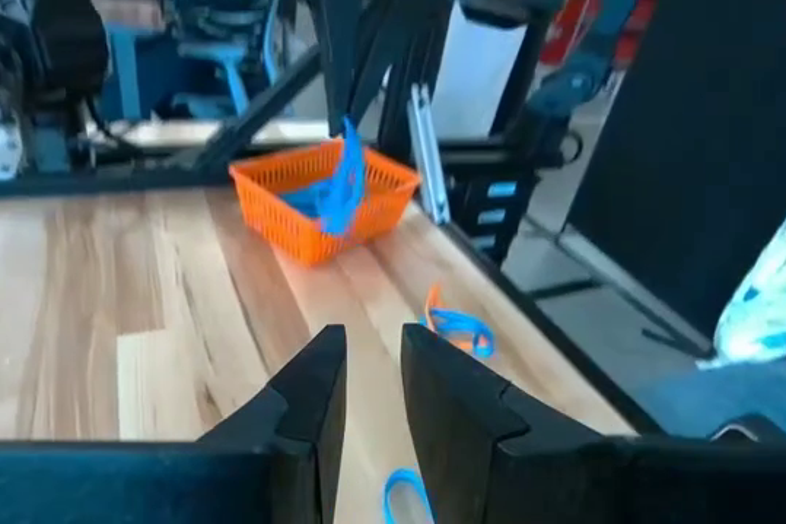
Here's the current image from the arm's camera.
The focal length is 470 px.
(1) If the hand keeps moving straight where it points, how far until the fingertips are level with the orange basket at (271, 174) (millimetres)? Number only.
Solution: 362
(2) Could you work out how far sideways the hand must move to line up with the orange basket at (271, 174) (millimetres)?
Solution: 73 left
